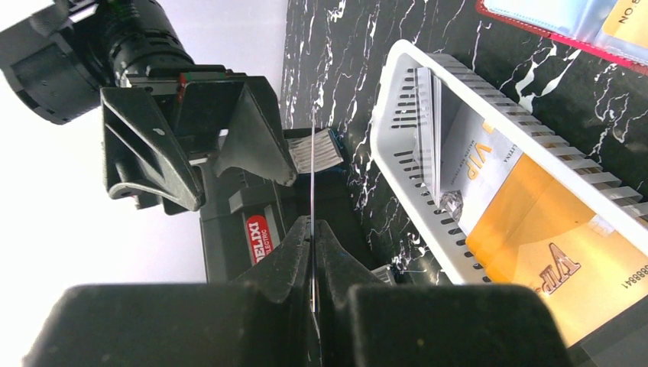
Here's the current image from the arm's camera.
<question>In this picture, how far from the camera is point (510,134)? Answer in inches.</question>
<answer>6.2</answer>
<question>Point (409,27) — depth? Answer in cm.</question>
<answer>28.6</answer>
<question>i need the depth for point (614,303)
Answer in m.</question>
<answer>0.146</answer>
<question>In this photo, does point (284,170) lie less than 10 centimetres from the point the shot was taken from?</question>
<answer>No.</answer>
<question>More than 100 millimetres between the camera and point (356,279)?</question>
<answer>No.</answer>
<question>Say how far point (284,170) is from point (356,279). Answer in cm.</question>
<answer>13.3</answer>
